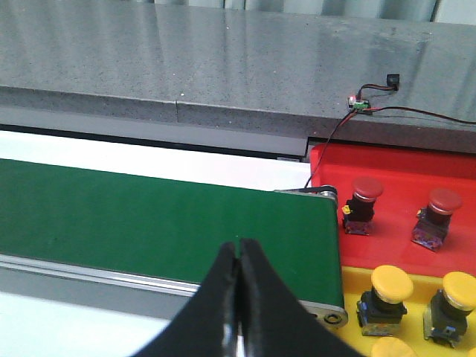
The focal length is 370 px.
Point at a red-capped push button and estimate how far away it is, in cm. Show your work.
Pixel: (367, 187)
Edge pixels: (354, 189), (383, 189)
Span in the image = 383 − 354 = 29 px
True span ≈ 3.5 cm
Distance from the camera = focal length × true span ÷ span in the image = 370 × 3.5 ÷ 29 = 44.7 cm
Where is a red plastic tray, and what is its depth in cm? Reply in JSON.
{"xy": [409, 174], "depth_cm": 60.0}
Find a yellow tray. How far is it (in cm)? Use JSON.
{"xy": [355, 278], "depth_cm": 41.5}
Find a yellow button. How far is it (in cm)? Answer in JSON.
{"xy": [392, 282], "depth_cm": 34.3}
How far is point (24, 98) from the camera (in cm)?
64.1
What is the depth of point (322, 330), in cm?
6.8
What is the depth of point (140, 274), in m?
0.36
